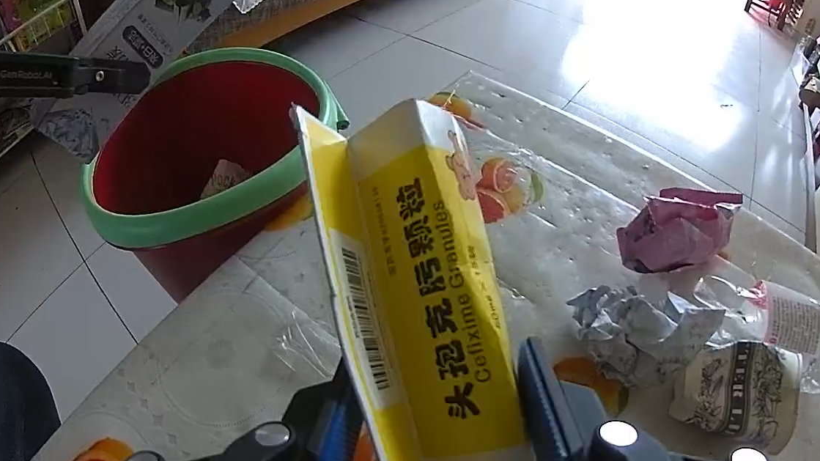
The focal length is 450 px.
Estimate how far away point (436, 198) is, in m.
0.105
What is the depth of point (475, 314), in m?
0.100
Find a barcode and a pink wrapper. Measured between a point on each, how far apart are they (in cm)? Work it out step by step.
Barcode: pixel (365, 323), depth ~ 10.0 cm
Pink wrapper: pixel (682, 227), depth ~ 25.6 cm
Gap across the image ~ 16.9 cm
Depth gap = 25.6 - 10.0 = 15.6 cm
Straight-line distance = sqrt(gap across the image**2 + depth gap**2) = sqrt(16.9**2 + 15.6**2) = 23.0 cm
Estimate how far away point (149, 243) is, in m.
0.262
